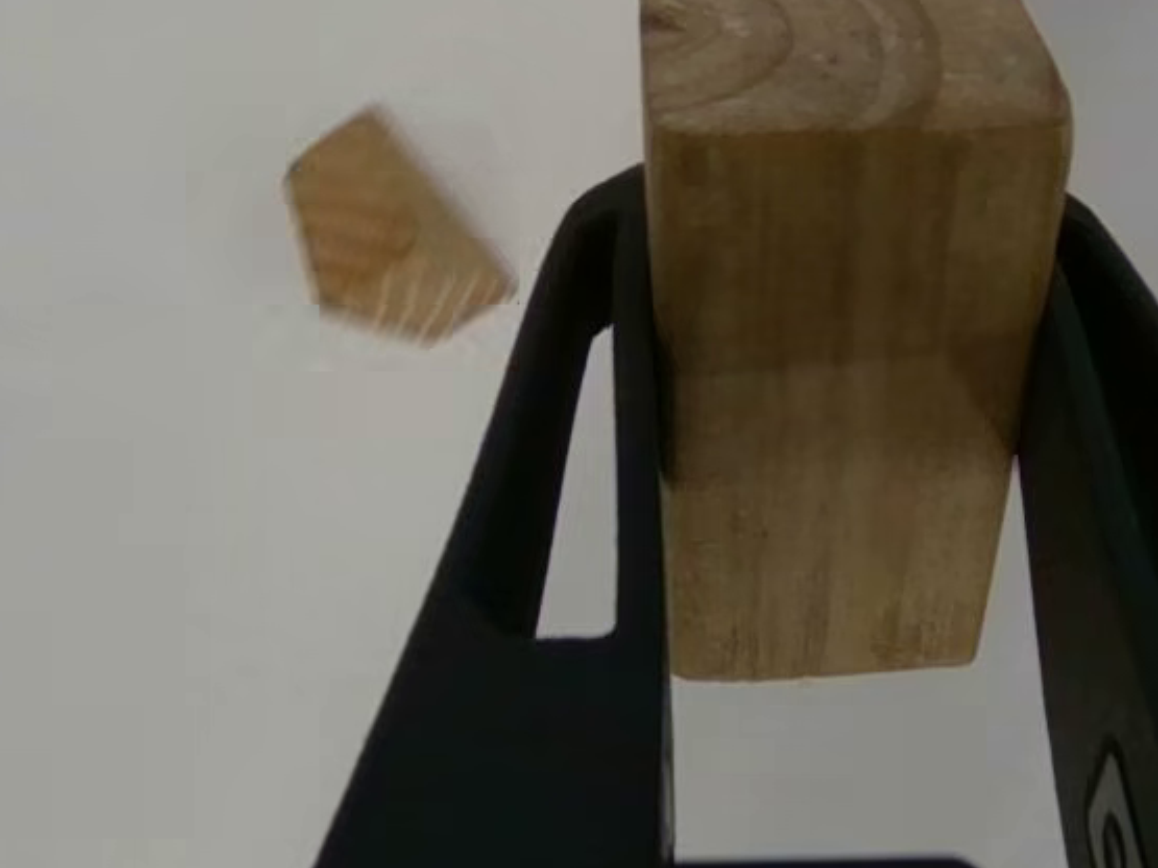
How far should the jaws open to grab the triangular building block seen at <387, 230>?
Maybe 0.033 m.
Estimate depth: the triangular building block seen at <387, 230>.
Somewhere near 0.259 m.
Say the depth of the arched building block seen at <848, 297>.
0.099 m or so.
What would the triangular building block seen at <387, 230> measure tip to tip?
Somewhere around 0.048 m.
